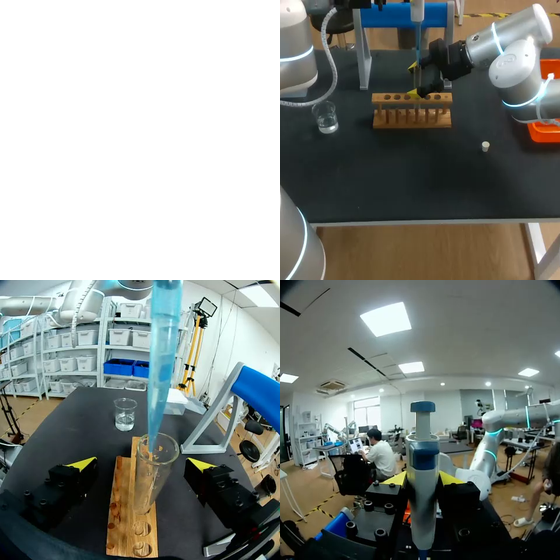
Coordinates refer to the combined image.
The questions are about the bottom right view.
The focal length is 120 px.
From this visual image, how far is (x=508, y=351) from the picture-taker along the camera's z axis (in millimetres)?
1874

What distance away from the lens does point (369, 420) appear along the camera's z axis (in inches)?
219.34

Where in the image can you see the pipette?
(423, 455)

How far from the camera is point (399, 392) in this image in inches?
208.98

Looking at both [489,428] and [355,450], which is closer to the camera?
[489,428]

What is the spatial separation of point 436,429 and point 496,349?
3.916 m

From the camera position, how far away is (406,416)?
5.361 metres

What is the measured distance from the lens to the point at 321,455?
137.14 inches

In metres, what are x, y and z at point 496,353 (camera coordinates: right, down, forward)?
(1.677, -1.515, 2.081)

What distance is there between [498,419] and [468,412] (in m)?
5.042

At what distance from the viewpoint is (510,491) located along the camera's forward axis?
137.0 centimetres

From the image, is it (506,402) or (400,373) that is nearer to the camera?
(400,373)

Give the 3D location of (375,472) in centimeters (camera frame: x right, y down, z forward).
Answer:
(-60.4, 70.6, 150.9)

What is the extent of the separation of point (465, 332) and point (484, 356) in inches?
41.77

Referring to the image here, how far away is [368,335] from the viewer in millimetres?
1512

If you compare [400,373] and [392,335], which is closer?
[392,335]

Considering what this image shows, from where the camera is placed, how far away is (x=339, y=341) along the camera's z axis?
1.424 metres

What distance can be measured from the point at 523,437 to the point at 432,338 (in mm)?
3709
